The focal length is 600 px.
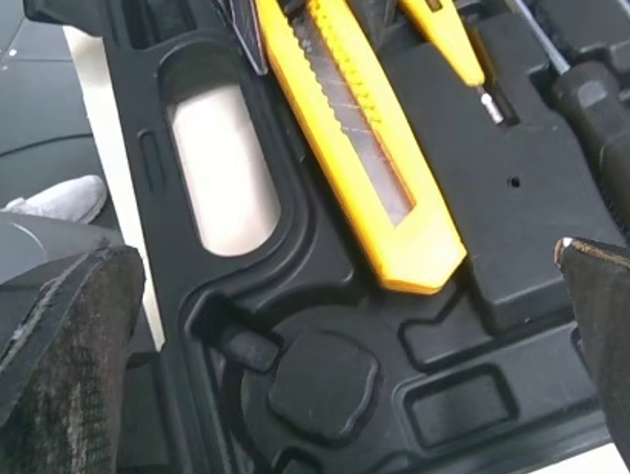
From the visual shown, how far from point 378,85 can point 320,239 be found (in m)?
0.049

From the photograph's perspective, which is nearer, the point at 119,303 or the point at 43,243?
the point at 119,303

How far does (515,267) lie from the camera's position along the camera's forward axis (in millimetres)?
155

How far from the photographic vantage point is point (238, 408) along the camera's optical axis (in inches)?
6.09

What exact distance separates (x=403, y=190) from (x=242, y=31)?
0.067 m

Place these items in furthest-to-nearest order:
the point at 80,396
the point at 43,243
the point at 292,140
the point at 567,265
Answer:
the point at 43,243
the point at 292,140
the point at 567,265
the point at 80,396

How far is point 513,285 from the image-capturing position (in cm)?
15.3

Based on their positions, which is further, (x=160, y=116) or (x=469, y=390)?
(x=160, y=116)

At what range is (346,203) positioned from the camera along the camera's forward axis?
164mm

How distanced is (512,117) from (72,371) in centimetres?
14.6

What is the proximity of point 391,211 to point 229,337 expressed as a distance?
2.16 inches

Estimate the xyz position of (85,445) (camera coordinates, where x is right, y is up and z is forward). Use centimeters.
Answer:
(-2.8, -2.5, 7.2)

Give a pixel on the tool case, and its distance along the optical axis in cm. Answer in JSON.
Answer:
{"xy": [326, 393], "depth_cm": 15.2}

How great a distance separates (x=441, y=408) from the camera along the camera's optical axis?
0.150 m

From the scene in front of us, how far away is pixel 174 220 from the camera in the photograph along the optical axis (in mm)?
172

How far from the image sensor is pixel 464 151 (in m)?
0.172

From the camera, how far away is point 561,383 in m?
0.145

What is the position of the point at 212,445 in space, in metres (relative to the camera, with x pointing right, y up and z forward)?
(-0.024, -0.049, 0.143)
